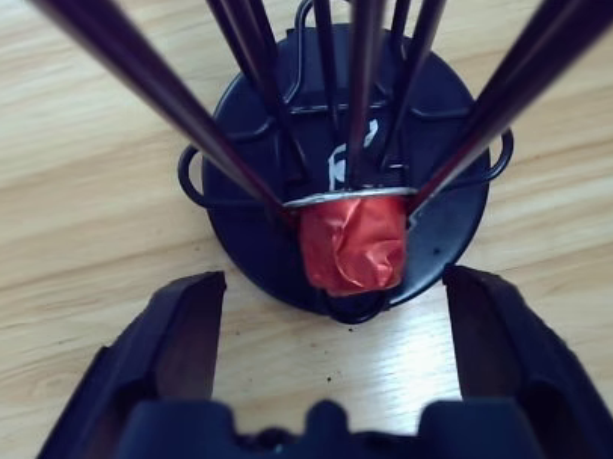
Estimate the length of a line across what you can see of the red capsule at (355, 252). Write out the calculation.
Real span ~ 2.8 cm
Edges: (350, 193), (359, 294)
Span in the image = sqrt((359 - 350)**2 + (294 - 193)**2) = 101 px
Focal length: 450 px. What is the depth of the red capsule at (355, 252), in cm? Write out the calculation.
Depth = focal length * real span / span in the image = 450 * 2.8 / 101 = 12.5 cm
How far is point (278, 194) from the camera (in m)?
0.17
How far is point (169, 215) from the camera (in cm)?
18.1
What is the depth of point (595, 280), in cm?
18.0
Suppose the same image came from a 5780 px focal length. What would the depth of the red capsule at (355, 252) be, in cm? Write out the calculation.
Depth = focal length * real span / span in the image = 5780 * 2.8 / 101 = 160.2 cm
